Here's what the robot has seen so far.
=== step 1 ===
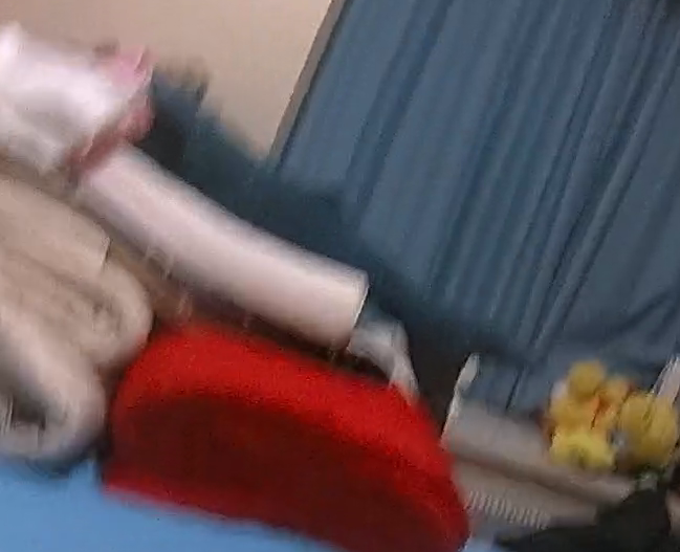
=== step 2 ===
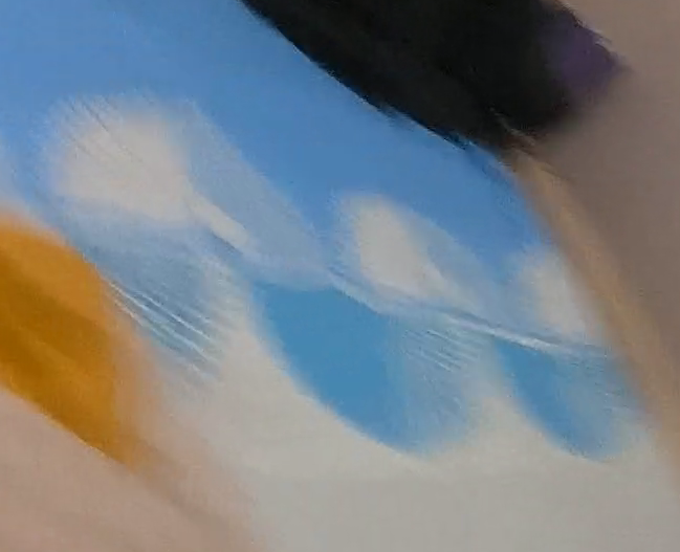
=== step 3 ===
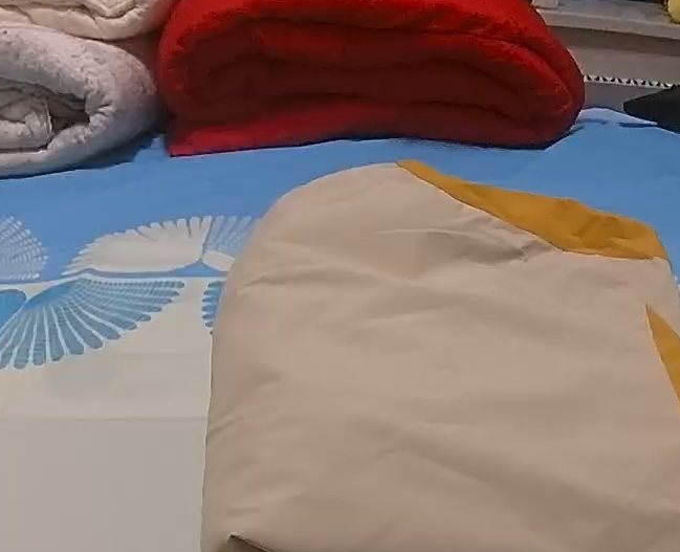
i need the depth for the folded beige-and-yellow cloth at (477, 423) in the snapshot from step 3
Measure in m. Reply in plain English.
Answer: Approximately 0.34 meters.
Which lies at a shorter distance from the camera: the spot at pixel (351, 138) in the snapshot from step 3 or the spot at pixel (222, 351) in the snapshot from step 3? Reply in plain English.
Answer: the spot at pixel (222, 351) in the snapshot from step 3
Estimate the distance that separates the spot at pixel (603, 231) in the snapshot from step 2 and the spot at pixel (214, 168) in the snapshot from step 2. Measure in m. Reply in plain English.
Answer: About 1.00 meters apart.
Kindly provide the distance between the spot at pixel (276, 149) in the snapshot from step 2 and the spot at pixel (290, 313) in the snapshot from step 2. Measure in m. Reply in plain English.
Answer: ~0.21 meters
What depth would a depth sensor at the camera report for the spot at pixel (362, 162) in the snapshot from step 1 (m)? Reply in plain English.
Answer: Close to 2.28 meters.
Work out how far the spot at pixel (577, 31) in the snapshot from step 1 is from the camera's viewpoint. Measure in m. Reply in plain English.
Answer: 2.31 meters.
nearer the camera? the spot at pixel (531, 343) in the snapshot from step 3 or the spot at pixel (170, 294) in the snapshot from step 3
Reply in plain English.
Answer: The spot at pixel (531, 343) in the snapshot from step 3, it seems.
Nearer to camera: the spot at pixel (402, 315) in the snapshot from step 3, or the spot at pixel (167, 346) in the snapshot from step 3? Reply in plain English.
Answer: The spot at pixel (402, 315) in the snapshot from step 3, it seems.
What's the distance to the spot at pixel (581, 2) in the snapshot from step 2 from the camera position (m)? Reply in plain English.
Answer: Depth: 1.56 meters.
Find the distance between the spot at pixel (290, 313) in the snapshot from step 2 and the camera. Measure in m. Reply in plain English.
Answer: The camera is 0.57 meters from the spot at pixel (290, 313) in the snapshot from step 2.
